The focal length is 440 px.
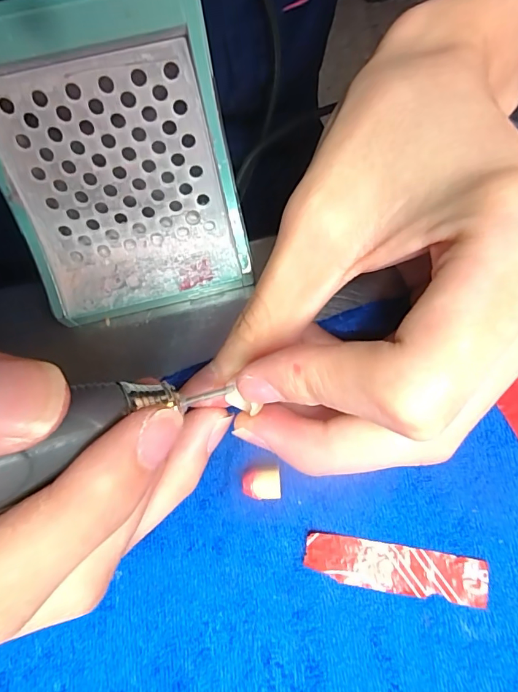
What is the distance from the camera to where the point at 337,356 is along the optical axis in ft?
0.300

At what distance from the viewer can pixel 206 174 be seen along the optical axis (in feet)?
0.493

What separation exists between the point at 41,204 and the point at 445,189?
0.125m

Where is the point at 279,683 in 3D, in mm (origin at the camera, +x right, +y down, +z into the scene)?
(6, 104, 136)

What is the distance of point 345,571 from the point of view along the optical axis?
0.142 meters

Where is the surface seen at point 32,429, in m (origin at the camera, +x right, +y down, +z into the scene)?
(-0.039, 0.014, 0.075)

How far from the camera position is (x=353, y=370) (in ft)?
0.286

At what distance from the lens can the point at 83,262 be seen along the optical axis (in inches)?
6.33

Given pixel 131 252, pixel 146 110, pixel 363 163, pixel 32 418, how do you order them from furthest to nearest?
pixel 131 252
pixel 146 110
pixel 363 163
pixel 32 418

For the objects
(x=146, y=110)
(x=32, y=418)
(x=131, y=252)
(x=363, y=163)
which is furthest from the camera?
(x=131, y=252)

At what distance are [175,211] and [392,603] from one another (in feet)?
0.492

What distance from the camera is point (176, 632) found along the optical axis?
0.140 meters

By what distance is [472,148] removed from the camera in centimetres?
10.2

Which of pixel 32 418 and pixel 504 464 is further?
pixel 504 464

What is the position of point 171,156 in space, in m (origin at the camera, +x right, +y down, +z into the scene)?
(-0.029, -0.062, 0.145)

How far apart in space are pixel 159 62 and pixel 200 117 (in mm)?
18

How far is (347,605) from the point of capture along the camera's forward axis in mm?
141

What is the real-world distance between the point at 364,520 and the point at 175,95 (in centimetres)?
14.8

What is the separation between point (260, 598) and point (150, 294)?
11.0 cm

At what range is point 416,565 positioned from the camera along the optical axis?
0.468ft

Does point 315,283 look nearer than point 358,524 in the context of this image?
Yes

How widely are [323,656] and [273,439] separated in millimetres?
78

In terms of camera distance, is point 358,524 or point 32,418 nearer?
point 32,418
